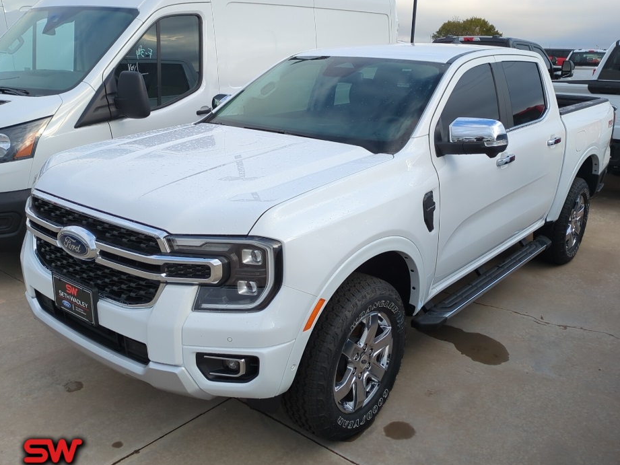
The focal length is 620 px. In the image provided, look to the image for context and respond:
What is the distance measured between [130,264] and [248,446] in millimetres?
1075

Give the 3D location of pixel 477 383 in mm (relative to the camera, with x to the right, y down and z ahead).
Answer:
(950, 854, 3507)

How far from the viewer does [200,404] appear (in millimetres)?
3248

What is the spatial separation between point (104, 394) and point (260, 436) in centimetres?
91

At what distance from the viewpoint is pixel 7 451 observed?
2842 mm

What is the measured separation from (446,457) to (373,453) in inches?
13.2

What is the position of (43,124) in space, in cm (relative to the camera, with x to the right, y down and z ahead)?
(-192, -78, 450)

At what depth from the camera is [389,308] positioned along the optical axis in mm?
2970

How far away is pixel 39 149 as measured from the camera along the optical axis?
446 centimetres

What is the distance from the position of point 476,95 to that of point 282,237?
202 cm

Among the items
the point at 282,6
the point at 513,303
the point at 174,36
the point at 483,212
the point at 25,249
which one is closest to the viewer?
the point at 25,249

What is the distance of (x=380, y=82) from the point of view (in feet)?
12.0

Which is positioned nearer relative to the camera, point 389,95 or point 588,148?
point 389,95

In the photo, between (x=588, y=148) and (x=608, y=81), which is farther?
(x=608, y=81)

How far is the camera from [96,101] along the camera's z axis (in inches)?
190

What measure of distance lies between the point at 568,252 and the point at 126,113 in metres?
3.84

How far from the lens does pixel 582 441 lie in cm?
301

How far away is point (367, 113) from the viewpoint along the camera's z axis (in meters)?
3.49

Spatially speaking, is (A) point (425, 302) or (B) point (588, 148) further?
(B) point (588, 148)

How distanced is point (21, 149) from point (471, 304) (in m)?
3.42

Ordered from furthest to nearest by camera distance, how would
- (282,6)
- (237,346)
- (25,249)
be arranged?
(282,6) > (25,249) > (237,346)

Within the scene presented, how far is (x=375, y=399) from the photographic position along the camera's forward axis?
3.04 meters

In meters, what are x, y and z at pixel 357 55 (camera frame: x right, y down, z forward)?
(0.31, -1.15, 4.03)
